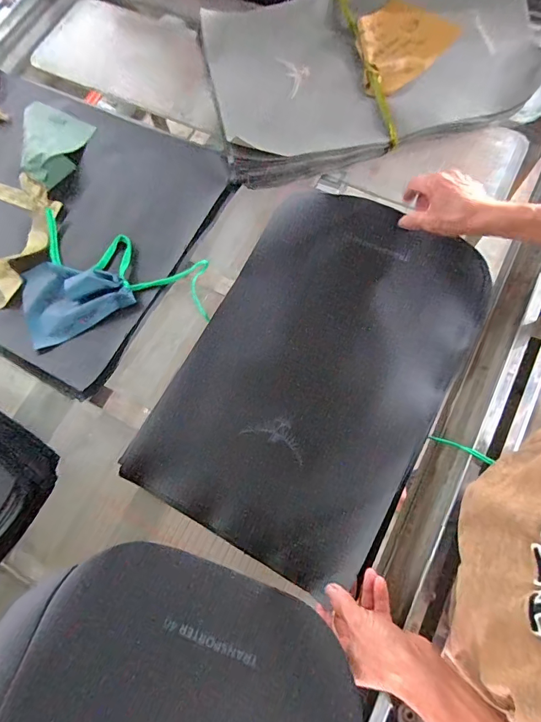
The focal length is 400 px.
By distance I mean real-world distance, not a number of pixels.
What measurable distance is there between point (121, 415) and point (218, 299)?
0.210 m

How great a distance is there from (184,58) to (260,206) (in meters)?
0.355

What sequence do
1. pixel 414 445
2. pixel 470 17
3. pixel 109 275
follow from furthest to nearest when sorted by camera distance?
1. pixel 470 17
2. pixel 109 275
3. pixel 414 445

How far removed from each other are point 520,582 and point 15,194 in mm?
817

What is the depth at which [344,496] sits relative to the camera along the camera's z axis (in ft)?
1.575

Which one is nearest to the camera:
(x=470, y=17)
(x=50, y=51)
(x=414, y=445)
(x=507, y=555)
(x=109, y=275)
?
(x=507, y=555)

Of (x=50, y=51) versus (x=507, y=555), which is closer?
(x=507, y=555)

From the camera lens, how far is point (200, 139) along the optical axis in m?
0.676

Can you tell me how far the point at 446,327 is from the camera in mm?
540

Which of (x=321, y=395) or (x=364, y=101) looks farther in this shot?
(x=364, y=101)

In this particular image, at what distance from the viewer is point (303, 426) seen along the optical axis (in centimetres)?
51.7

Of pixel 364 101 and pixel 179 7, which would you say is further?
pixel 179 7

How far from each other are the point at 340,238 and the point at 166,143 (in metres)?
0.339

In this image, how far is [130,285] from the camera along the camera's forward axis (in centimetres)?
57.0

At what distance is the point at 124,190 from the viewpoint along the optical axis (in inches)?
25.52

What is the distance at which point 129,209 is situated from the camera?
640 millimetres

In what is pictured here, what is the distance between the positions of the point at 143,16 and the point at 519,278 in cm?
85.5

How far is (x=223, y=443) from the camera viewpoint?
1.655 ft

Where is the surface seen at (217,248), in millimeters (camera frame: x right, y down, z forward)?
(-80, -171, 600)

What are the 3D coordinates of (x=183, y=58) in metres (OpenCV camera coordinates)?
(-0.155, -0.540, 0.707)

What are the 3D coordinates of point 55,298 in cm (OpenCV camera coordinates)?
(-30.9, -9.0, 57.0)

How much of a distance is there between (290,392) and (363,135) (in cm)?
40.0

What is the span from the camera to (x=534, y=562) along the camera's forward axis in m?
0.262
